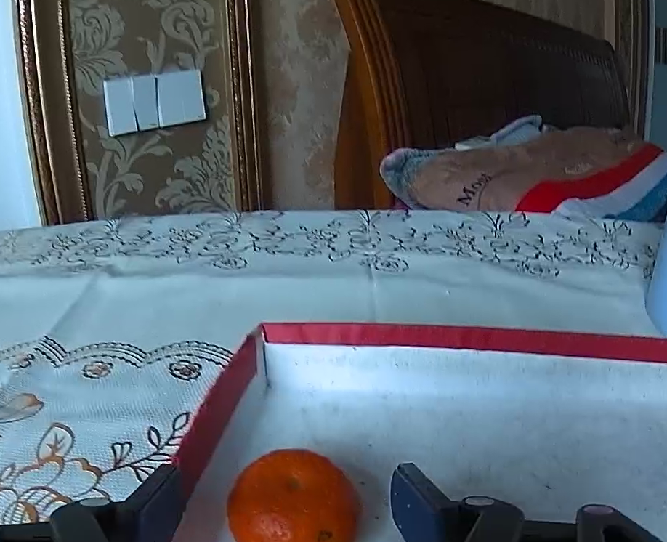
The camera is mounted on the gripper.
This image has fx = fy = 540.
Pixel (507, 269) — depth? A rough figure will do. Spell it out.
Forty-one centimetres
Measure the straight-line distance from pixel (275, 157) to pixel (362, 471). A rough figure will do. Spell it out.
Ninety-five centimetres
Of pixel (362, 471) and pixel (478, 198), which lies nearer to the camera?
Pixel (362, 471)
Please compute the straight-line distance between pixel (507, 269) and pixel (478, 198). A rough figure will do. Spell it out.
Fifty-eight centimetres
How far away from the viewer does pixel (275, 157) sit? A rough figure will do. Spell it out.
One hundred ten centimetres
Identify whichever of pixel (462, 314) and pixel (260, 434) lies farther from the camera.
Pixel (462, 314)
